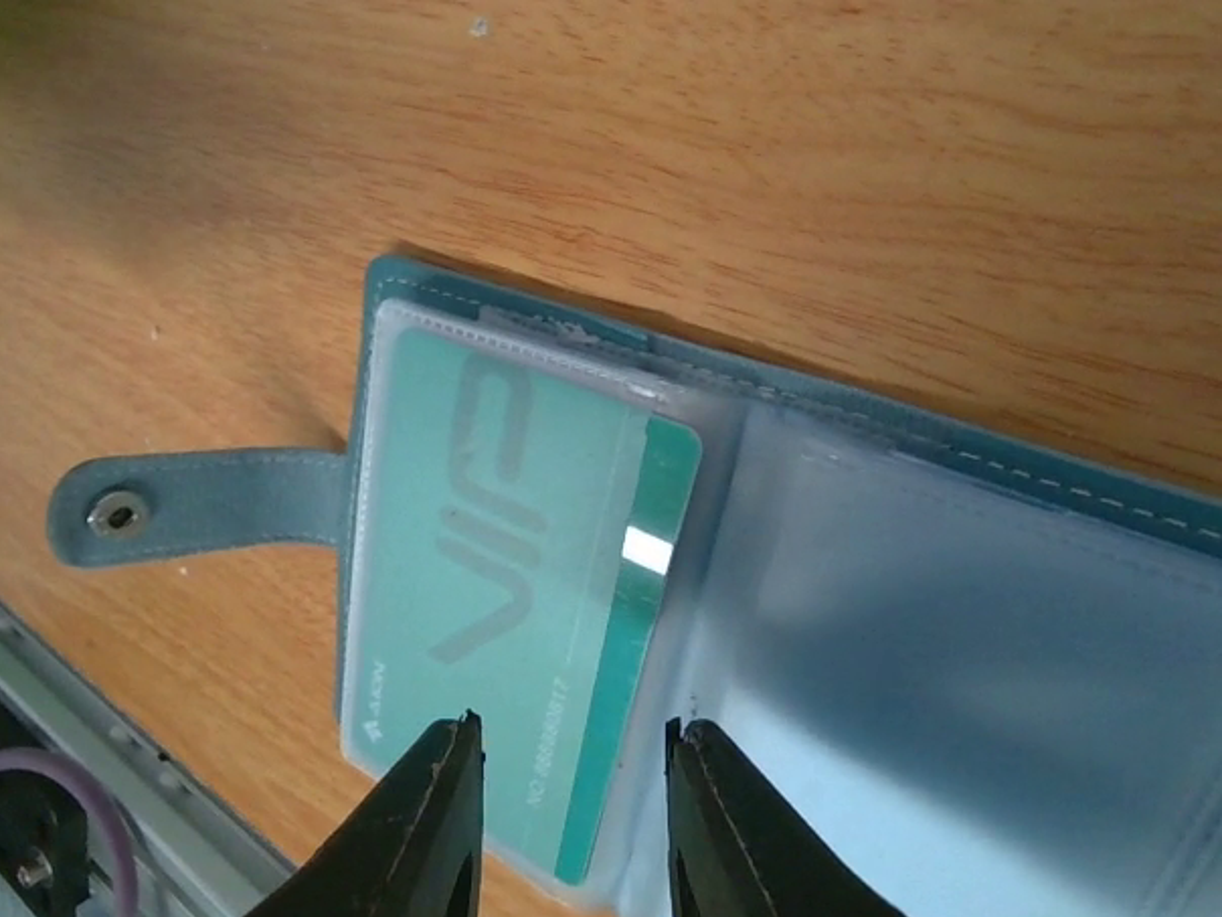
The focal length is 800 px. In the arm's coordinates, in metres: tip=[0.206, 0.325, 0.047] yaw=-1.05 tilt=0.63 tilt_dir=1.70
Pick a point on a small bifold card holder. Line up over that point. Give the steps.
Small bifold card holder: pixel (603, 527)
Going straight down, the gripper lands at: (673, 678)
Error right in the image ≈ -0.011 m
Error up in the image ≈ 0.021 m
Image right, in the arm's axes = (cos(yaw), sin(yaw)) = (cos(-1.05), sin(-1.05)) = (0.498, -0.867)
Image up, in the arm's axes = (-sin(yaw), cos(yaw)) = (0.867, 0.498)
Move = error right × image right + error up × image up = -0.011 × (0.498, -0.867) + 0.021 × (0.867, 0.498) = (0.013, 0.020) m
Goal = tip + move = (0.206, 0.325) + (0.013, 0.020) = (0.219, 0.345) m
Distance to move = √(0.013² + 0.020²) = 0.024 m
Lined up before moving (within 0.02 m)? 0.024 ≥ 0.02, so no
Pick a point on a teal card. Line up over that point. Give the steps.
Teal card: pixel (527, 494)
Going straight down, the gripper lands at: (673, 678)
Error right in the image ≈ -0.024 m
Error up in the image ≈ 0.024 m
Image right, in the arm's axes = (cos(yaw), sin(yaw)) = (cos(-1.05), sin(-1.05)) = (0.498, -0.867)
Image up, in the arm's axes = (-sin(yaw), cos(yaw)) = (0.867, 0.498)
Move = error right × image right + error up × image up = -0.024 × (0.498, -0.867) + 0.024 × (0.867, 0.498) = (0.009, 0.033) m
Goal = tip + move = (0.206, 0.325) + (0.009, 0.033) = (0.215, 0.358) m
Distance to move = √(0.009² + 0.033²) = 0.034 m
Lined up before moving (within 0.02 m)? 0.034 ≥ 0.02, so no
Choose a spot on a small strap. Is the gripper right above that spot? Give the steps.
Small strap: pixel (132, 507)
Going straight down, the gripper lands at: (673, 678)
Error right in the image ≈ -0.093 m
Error up in the image ≈ 0.018 m
Image right, in the arm's axes = (cos(yaw), sin(yaw)) = (cos(-1.05), sin(-1.05)) = (0.498, -0.867)
Image up, in the arm's axes = (-sin(yaw), cos(yaw)) = (0.867, 0.498)
Move = error right × image right + error up × image up = -0.093 × (0.498, -0.867) + 0.018 × (0.867, 0.498) = (-0.031, 0.090) m
Goal = tip + move = (0.206, 0.325) + (-0.031, 0.090) = (0.175, 0.415) m
Distance to move = √((-0.031)² + 0.090²) = 0.095 m
Lined up (within 0.02 m)? 0.095 ≥ 0.02, so no
